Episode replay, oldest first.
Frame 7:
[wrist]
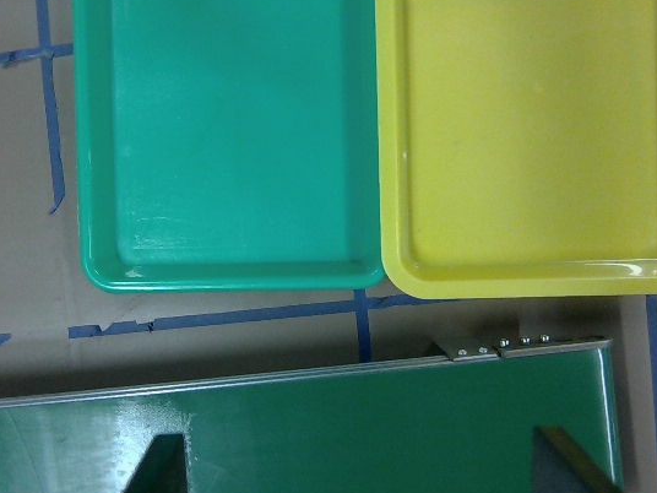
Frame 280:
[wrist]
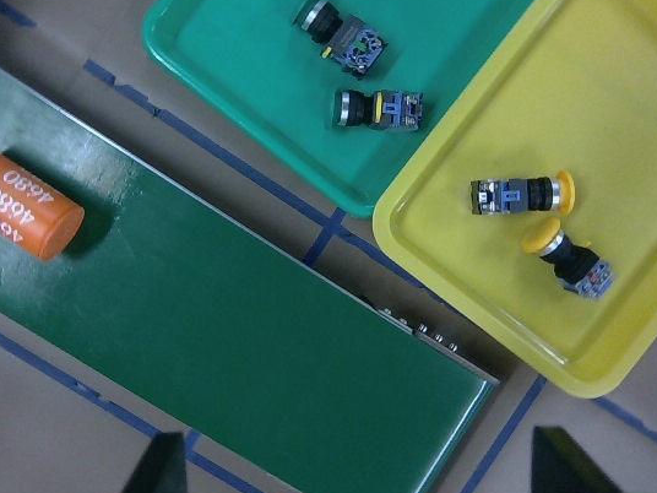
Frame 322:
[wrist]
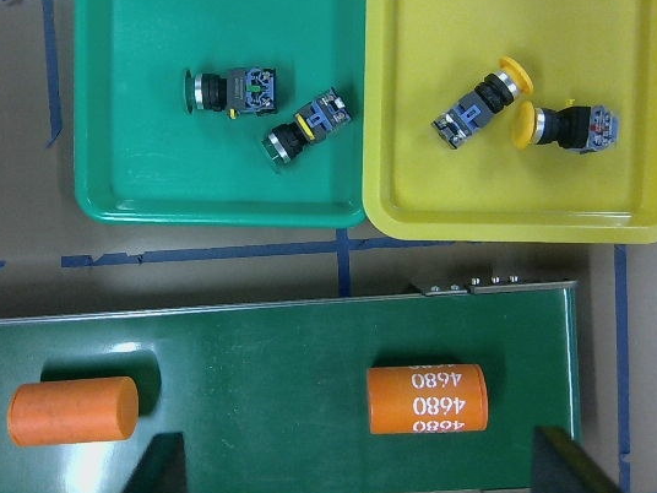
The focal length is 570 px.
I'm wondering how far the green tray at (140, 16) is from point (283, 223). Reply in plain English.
The segment joining point (283, 223) and the green tray at (140, 16) has a length of 218 mm.
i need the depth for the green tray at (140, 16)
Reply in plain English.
The z-distance from the camera to the green tray at (140, 16) is 482 mm.
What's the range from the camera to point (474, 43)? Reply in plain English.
The camera depth at point (474, 43) is 483 mm.
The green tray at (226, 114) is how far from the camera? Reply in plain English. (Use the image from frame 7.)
The camera sees the green tray at (226, 114) at a depth of 468 mm.
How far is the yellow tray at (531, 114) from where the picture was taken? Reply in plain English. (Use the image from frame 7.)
The estimated depth of the yellow tray at (531, 114) from the camera is 465 mm.
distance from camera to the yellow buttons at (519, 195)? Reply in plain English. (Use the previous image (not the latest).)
From the lens, the yellow buttons at (519, 195) are about 470 mm away.
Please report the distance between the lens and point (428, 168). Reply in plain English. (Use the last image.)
From the lens, point (428, 168) is about 491 mm away.
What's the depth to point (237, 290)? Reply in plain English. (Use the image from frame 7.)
The range from the camera to point (237, 290) is 476 mm.
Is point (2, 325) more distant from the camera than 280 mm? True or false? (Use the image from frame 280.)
True.
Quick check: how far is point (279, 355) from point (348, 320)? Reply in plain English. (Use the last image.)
The distance of point (279, 355) from point (348, 320) is about 59 mm.
